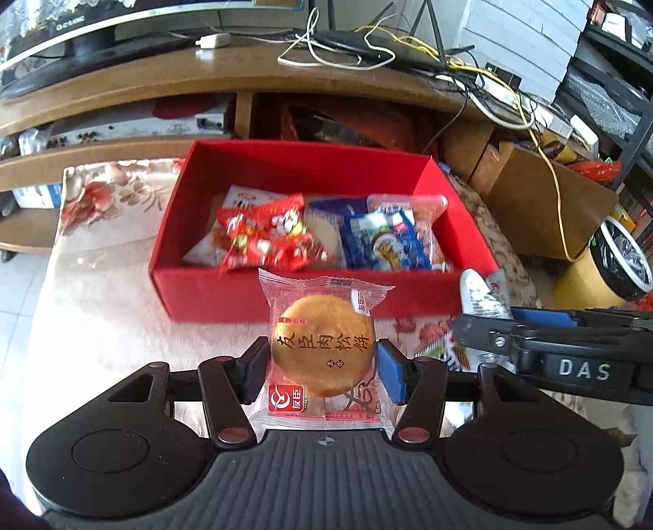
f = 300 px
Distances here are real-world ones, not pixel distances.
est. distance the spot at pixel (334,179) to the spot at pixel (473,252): 7.1 in
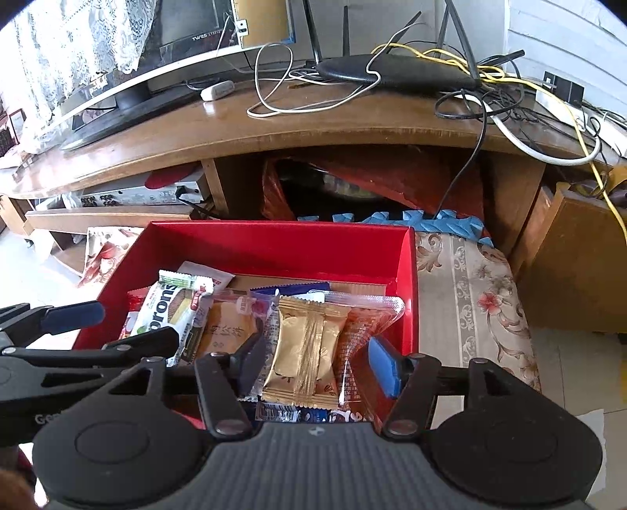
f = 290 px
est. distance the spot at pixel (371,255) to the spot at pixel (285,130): 5.9 in
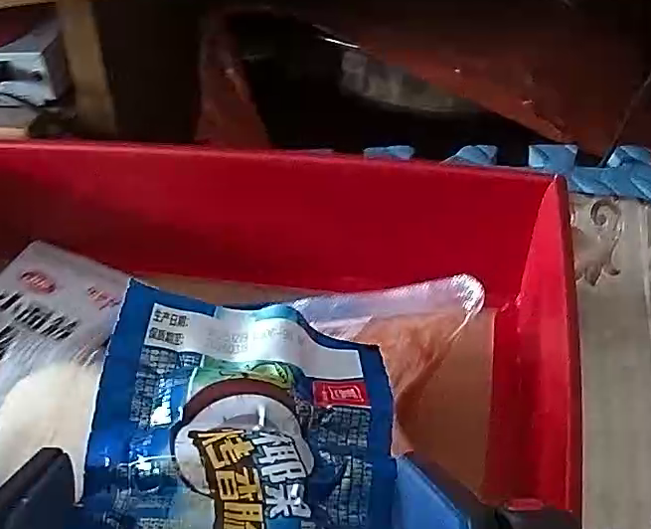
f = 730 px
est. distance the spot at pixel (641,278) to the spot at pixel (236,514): 10.0 in
